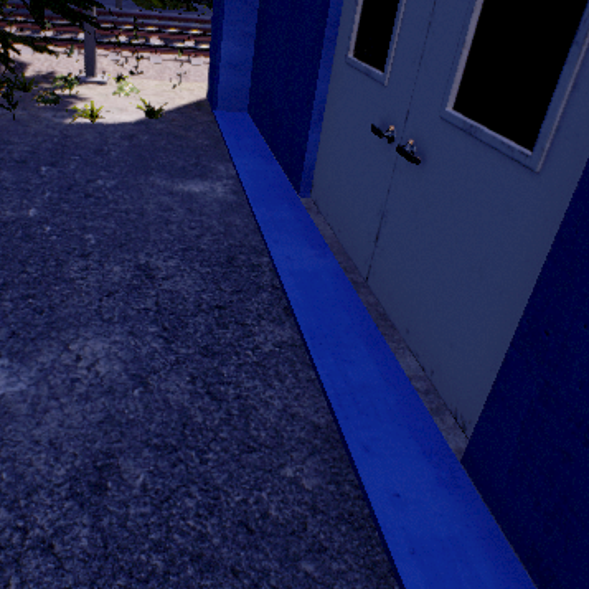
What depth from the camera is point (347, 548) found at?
88.9 inches

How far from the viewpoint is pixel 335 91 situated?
4322 mm

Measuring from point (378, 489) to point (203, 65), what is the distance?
354 inches

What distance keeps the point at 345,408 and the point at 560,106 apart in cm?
167

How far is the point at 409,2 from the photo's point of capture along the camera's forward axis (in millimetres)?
3114

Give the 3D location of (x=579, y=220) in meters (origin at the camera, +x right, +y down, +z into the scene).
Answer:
(0.95, -0.27, 1.91)

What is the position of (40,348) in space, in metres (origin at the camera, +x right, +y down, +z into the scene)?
(-1.42, 0.30, 2.84)

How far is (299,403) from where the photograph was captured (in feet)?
9.38

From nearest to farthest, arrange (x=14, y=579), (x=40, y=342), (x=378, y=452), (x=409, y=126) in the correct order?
1. (x=14, y=579)
2. (x=378, y=452)
3. (x=40, y=342)
4. (x=409, y=126)

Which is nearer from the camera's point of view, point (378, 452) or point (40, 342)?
point (378, 452)

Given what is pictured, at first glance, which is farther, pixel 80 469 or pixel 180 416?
pixel 180 416

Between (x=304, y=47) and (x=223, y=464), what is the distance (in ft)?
12.6

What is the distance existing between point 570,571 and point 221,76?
6633mm

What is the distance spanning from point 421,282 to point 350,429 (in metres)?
0.95

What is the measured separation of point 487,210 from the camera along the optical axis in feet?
8.34

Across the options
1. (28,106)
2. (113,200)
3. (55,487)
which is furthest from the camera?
(28,106)

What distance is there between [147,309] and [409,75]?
2.16 metres

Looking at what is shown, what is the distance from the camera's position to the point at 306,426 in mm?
2739

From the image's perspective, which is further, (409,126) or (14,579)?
(409,126)

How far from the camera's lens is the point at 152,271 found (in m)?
3.66

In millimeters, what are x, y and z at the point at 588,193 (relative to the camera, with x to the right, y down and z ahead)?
(963, -349, 1865)

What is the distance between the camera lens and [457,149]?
2.73 metres

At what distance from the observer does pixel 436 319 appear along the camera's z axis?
301 centimetres
